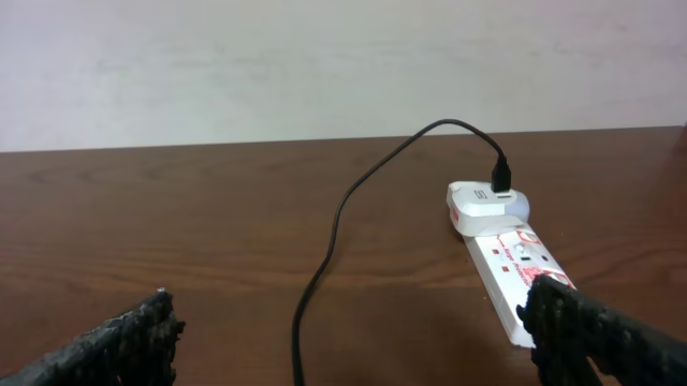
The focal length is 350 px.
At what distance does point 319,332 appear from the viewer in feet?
0.936

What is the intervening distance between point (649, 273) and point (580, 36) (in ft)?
1.271

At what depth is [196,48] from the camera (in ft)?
1.813

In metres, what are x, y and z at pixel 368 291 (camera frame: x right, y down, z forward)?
(0.026, 0.092, 0.321)

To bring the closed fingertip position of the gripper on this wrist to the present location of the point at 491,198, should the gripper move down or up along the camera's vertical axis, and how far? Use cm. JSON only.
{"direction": "up", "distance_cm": 2.8}

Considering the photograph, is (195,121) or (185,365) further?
(195,121)

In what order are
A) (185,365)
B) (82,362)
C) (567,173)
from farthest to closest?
(567,173) → (185,365) → (82,362)

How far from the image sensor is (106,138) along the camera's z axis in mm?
638

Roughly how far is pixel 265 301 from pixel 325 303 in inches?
2.18

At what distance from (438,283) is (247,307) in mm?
176

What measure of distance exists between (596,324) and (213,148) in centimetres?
62.6

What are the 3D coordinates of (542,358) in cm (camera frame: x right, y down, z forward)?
(4.8, 4.0, 8.2)

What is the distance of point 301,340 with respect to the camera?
11.03 inches

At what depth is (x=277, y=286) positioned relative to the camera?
0.332 m

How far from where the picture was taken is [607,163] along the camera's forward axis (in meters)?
0.500

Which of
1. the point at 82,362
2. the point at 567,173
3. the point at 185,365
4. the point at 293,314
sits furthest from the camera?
the point at 567,173

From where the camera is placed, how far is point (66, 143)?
0.644m

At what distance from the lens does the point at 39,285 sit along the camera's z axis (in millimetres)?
349

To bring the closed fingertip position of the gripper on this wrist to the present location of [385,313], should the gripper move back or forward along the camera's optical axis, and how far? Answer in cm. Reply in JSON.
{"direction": "forward", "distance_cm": 20.4}

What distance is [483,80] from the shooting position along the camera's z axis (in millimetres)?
568

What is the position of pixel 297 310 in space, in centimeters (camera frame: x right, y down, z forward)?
(-3.7, 10.5, 30.5)

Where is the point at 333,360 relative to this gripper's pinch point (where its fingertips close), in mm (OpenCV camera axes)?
(-5, 94, 169)

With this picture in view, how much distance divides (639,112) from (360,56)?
19.18 inches

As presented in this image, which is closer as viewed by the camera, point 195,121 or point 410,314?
point 410,314

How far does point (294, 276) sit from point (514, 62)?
1.581 ft

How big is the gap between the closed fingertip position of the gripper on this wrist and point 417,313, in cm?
22.3

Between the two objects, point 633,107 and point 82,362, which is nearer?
point 82,362
